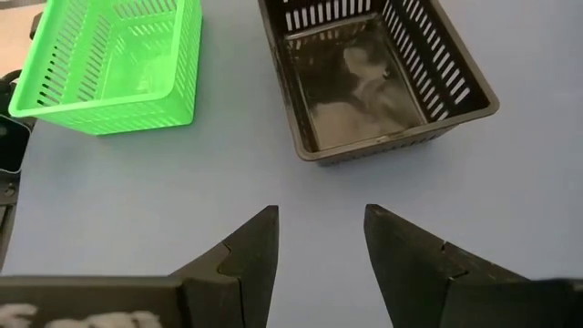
Q1. In the tool frame, what's the up/down move from the current aim to the green basket at 115,59? (in cm)
A1. up 5.3

Q2. find the forward offset of the green basket at 115,59 from the fingertips along the tool axis
(in cm)
A2. 17.8

Q3. distance left right from fingers to the green basket at 115,59? (in cm)
A3. left 16.7

